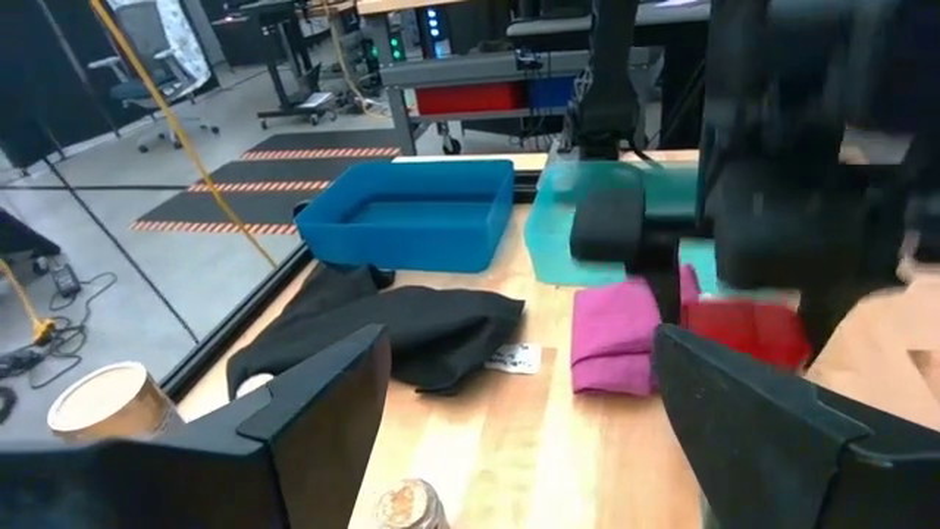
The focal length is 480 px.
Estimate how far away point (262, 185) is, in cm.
323.0
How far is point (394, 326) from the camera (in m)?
0.43
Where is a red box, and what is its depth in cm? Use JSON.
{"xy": [494, 96], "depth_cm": 230.4}
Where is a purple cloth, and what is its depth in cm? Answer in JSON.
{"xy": [614, 318], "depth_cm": 42.2}
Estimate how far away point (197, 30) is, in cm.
489.3
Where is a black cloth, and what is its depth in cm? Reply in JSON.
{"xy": [451, 325], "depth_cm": 42.0}
